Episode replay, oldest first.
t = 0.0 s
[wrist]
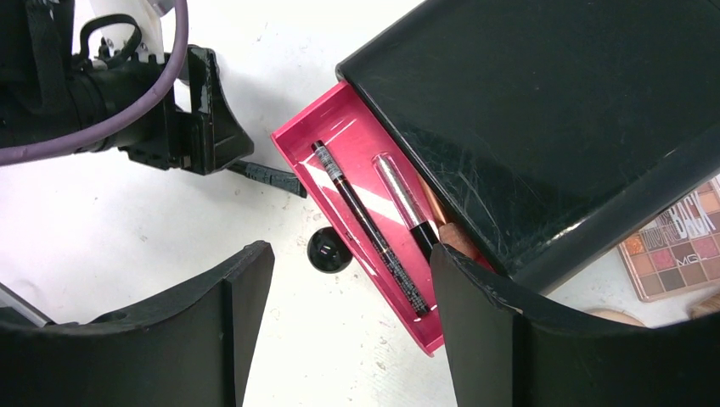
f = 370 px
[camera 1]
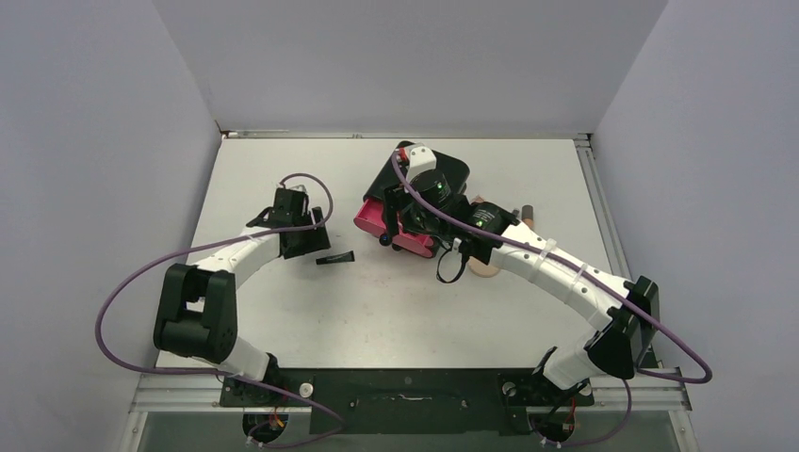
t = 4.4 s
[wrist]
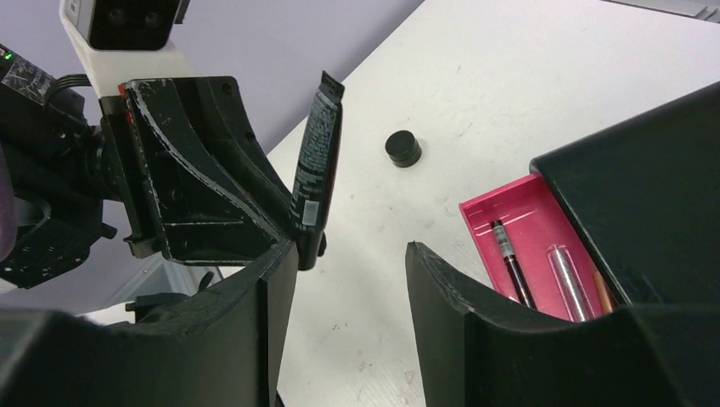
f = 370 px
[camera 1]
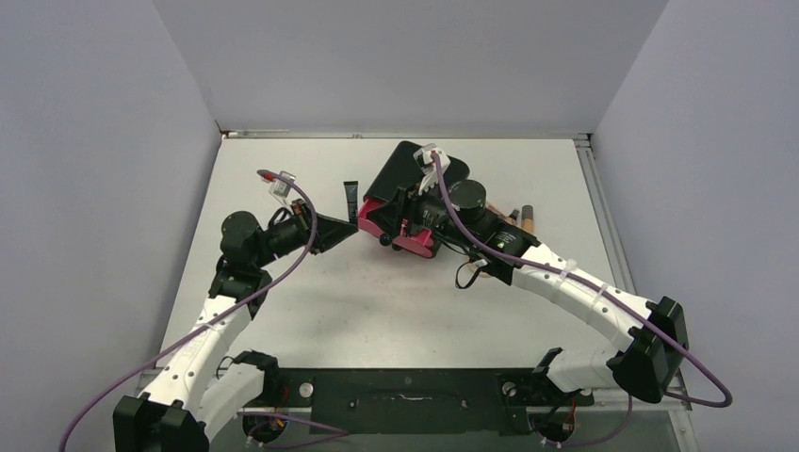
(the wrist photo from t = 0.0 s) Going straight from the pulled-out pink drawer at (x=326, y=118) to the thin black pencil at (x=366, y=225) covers 8 cm.
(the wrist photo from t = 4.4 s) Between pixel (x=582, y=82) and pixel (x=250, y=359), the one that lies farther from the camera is pixel (x=582, y=82).
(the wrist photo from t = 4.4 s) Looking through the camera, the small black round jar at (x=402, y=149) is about 52 cm away.
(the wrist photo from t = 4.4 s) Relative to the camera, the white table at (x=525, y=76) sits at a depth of 52 cm.
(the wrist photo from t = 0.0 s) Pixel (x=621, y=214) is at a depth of 19 cm.
